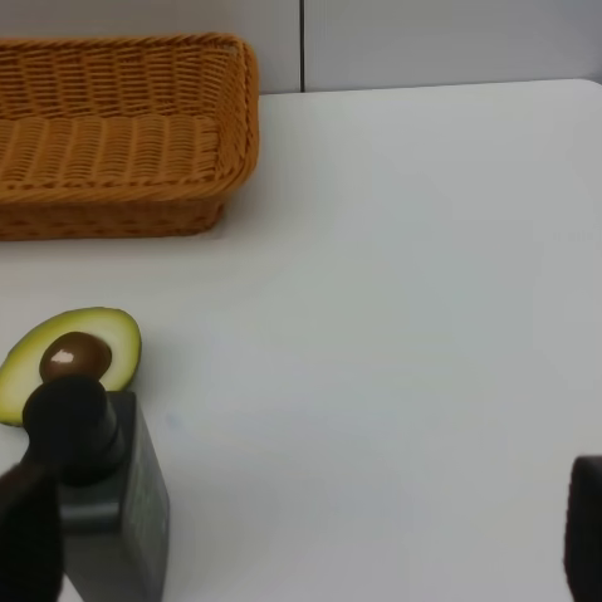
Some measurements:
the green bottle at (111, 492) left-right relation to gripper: left
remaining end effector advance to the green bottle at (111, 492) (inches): 6.1
